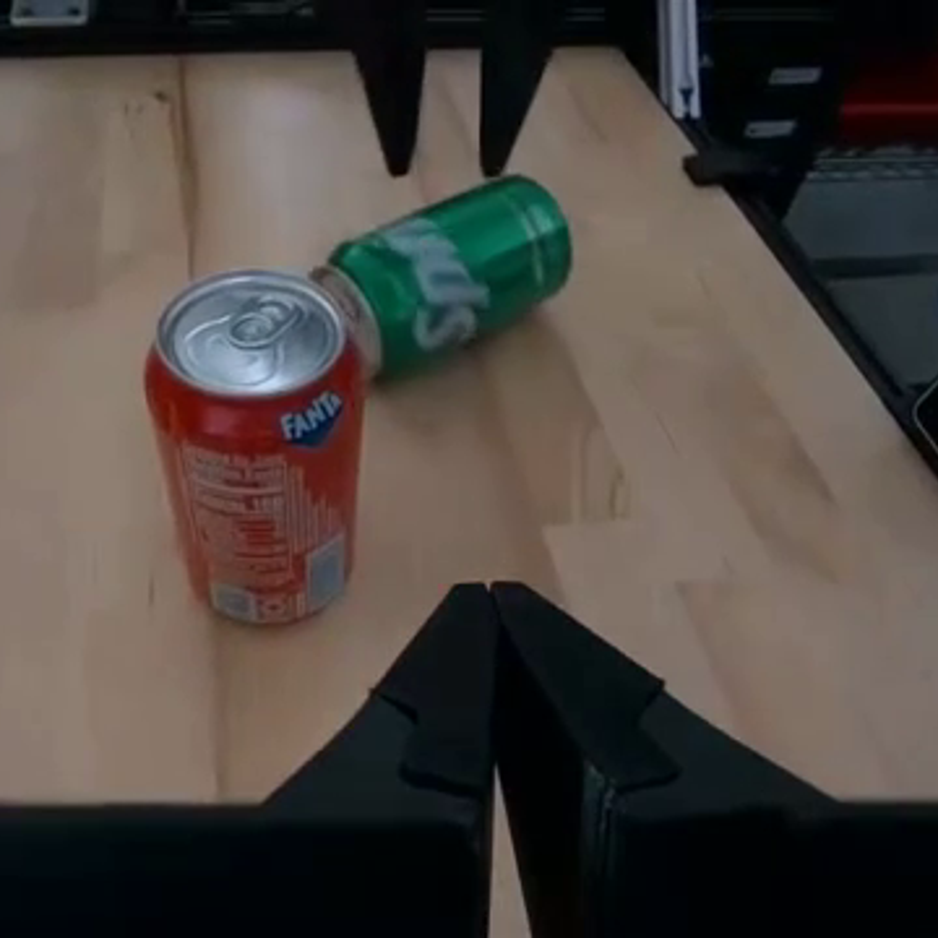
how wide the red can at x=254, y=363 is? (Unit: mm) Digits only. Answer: 57
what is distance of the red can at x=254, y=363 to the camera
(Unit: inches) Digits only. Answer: 8.9
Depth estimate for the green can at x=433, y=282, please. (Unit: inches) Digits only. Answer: 14.4
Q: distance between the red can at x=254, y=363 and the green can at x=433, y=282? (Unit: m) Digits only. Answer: 0.159
